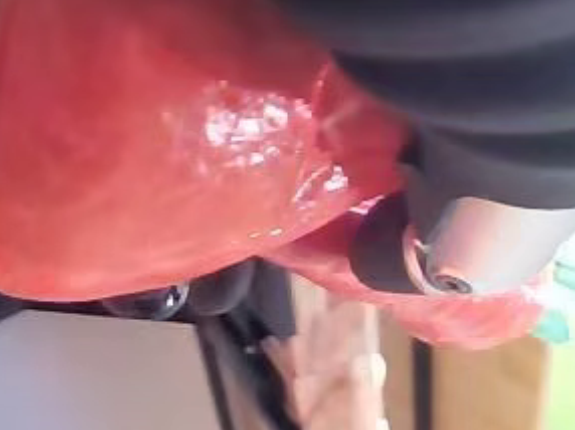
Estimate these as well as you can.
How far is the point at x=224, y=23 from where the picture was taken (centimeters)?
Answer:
7.0 cm from the camera.
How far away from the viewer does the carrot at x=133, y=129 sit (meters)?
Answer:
That's 0.070 m.
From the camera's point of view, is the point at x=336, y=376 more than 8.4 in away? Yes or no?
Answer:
yes
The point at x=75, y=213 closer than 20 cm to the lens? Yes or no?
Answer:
yes
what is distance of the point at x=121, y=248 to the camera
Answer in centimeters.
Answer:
Close to 8.0 cm.
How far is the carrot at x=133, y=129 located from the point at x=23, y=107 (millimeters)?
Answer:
I get 13 mm.
